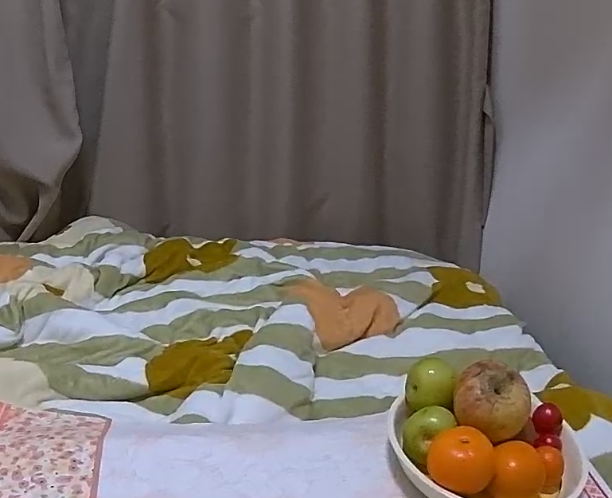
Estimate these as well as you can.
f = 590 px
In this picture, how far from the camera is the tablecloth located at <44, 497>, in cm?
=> approx. 41.8 centimeters
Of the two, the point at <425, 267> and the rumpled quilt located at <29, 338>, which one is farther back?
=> the point at <425, 267>
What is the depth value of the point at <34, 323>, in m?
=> approx. 1.009 meters
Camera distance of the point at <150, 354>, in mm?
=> approx. 957 millimeters
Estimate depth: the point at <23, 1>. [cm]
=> approx. 121.5 centimeters
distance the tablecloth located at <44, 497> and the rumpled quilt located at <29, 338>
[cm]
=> approx. 64.6 centimeters
